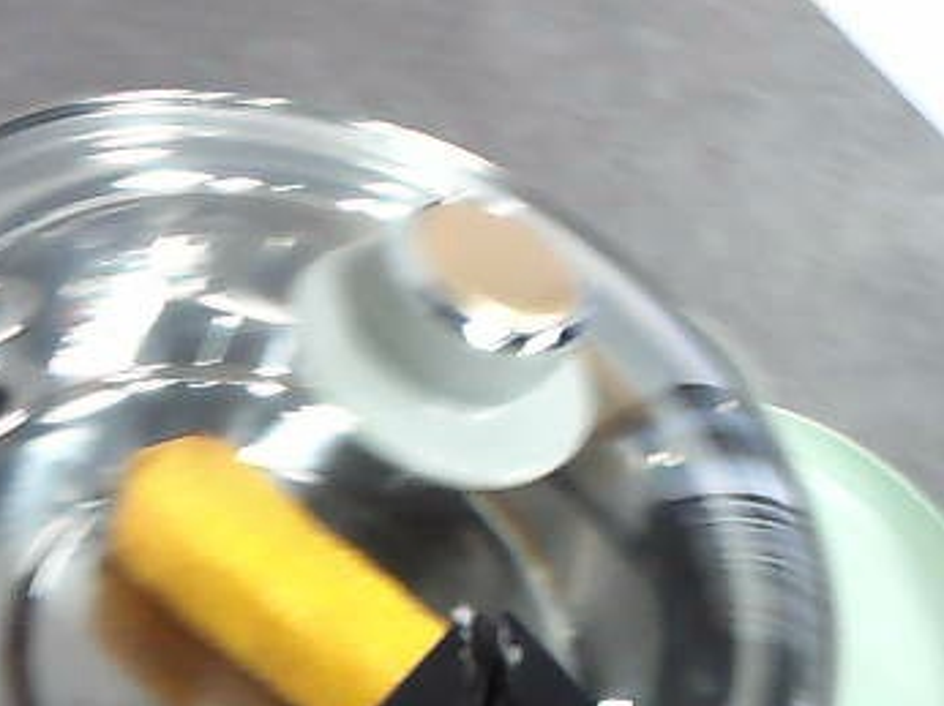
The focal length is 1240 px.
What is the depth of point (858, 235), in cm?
79.4
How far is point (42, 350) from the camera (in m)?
0.307
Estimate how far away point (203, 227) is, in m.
0.343
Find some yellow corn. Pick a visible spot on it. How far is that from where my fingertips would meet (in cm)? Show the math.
Where the fingertips would meet: at (497, 702), depth ≈ 12.3 cm
Yellow corn: at (271, 579), depth ≈ 27.9 cm
Ahead = object depth - fingertip depth = 27.9 - 12.3 = 15.6 cm
Right of the fingertips ≈ -5.0 cm
Down from the fingertips ≈ 1.0 cm
Total distance = sqrt(ahead^2 + right^2 + down^2) = sqrt(15.6^2 + (-5.0)^2 + 1.0^2) = 16.4 cm
